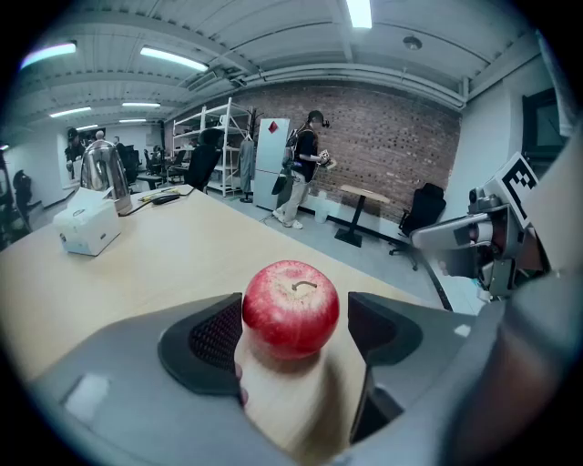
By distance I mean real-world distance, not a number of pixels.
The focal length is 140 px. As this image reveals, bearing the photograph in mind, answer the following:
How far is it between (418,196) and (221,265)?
236.7cm

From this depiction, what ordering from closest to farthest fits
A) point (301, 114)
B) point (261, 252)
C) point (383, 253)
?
1. point (261, 252)
2. point (383, 253)
3. point (301, 114)

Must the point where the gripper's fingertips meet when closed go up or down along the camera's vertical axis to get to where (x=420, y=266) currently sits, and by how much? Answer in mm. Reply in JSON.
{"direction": "down", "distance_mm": 518}

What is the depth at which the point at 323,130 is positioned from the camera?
6.695ft

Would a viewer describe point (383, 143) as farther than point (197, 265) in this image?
Yes

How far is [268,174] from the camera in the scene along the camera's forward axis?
2.125 meters

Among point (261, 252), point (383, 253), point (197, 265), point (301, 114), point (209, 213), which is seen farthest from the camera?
point (301, 114)

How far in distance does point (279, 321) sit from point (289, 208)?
1808mm

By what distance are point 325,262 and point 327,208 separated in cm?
236.1

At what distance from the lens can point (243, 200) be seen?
2.583m

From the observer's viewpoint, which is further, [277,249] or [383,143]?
[383,143]

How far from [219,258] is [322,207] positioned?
2.447 metres

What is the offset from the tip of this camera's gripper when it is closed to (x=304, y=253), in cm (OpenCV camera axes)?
(1.1, -0.9, 13.8)

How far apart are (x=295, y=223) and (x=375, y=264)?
121.3 centimetres

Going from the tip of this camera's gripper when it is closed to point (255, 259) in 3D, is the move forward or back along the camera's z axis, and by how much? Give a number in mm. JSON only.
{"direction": "forward", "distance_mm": 101}

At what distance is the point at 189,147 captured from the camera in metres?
2.753

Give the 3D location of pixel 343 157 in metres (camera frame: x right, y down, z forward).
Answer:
(0.834, -1.204, 2.091)

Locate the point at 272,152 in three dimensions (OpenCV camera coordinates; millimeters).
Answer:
(-334, -1194, 1957)

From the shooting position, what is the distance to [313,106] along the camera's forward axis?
192.3 cm

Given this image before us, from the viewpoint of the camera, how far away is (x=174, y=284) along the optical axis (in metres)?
0.135

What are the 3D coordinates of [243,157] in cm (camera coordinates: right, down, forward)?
(-90.9, -130.0, 221.9)

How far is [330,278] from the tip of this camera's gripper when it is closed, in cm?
10.5

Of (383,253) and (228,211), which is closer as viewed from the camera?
(228,211)

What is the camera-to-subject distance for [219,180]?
3.157 m

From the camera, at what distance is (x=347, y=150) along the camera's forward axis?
2.021 meters

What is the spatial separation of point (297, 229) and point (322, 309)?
6.237 feet

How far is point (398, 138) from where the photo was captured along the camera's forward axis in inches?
63.15
